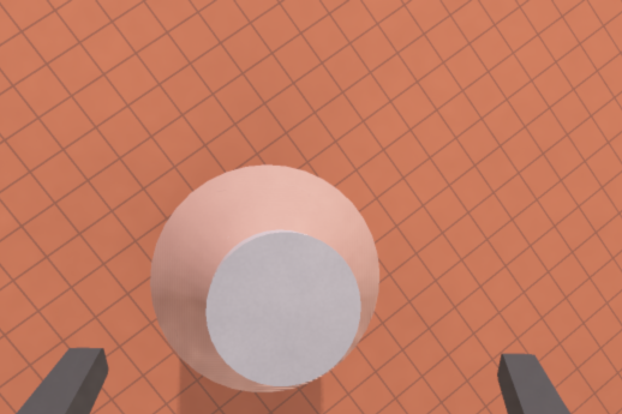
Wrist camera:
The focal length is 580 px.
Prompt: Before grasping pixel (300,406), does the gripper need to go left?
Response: yep

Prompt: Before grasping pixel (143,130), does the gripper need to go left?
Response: yep

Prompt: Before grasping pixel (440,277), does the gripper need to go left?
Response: nope

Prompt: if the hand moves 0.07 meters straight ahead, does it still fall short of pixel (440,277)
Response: yep

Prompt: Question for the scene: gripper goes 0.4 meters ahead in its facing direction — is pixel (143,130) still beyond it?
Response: nope

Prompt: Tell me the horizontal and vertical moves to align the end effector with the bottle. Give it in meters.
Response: 0.006 meters to the left, 0.022 meters up

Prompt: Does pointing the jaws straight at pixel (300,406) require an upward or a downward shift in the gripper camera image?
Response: down

